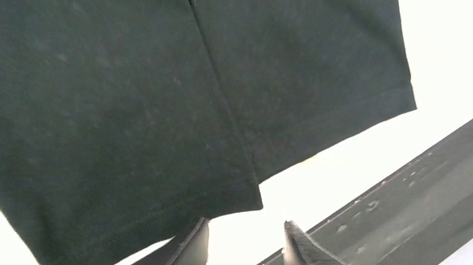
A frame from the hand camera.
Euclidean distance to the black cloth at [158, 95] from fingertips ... 8.0 cm
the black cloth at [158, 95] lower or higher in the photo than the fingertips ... higher
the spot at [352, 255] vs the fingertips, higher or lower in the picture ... lower
